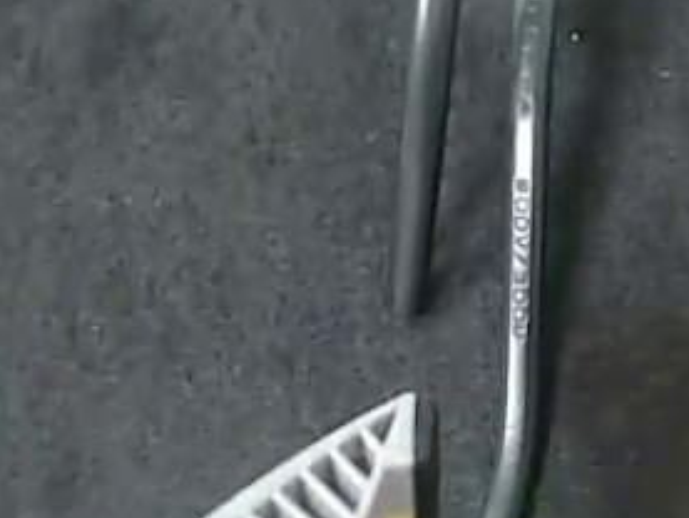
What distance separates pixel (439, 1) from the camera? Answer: 135 millimeters
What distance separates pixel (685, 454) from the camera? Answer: 132 millimeters
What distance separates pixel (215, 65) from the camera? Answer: 166 millimeters
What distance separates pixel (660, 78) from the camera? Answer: 136 millimeters
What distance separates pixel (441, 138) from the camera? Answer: 144 millimeters
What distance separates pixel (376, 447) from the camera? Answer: 113 millimeters
